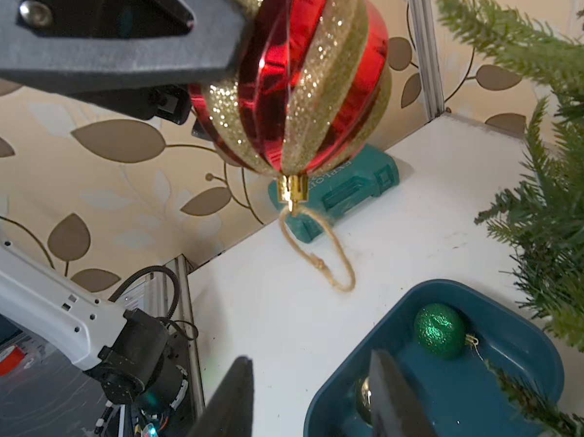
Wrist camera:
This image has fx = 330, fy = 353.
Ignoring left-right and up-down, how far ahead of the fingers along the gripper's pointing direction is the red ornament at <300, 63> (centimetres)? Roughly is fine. 3 cm in the pointing direction.
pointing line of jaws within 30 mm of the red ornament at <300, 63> no
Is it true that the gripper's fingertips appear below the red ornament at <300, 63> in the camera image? Yes.
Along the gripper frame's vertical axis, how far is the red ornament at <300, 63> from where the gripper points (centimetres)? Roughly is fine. It's 8 cm up.
